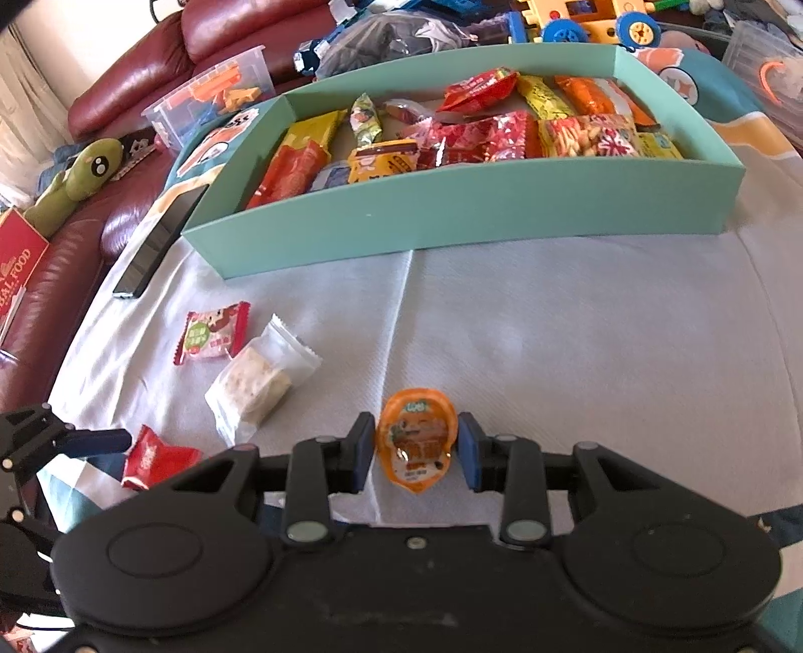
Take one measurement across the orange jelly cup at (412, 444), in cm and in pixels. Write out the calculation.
True size ≈ 3.9 cm
Edges: (403, 488), (426, 388)
Size in pixels = √((426 − 403)² + (488 − 388)²) = 103 px
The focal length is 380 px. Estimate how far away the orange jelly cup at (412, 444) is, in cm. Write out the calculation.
Distance = focal length × true size / size in pixels = 380 × 3.9 / 103 = 14.4 cm
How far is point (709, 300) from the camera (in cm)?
16.6
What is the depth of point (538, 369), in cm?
17.6
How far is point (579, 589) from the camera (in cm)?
4.0
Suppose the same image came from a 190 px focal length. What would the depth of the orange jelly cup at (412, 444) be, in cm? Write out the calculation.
Distance = focal length × true size / size in pixels = 190 × 3.9 / 103 = 7.2 cm
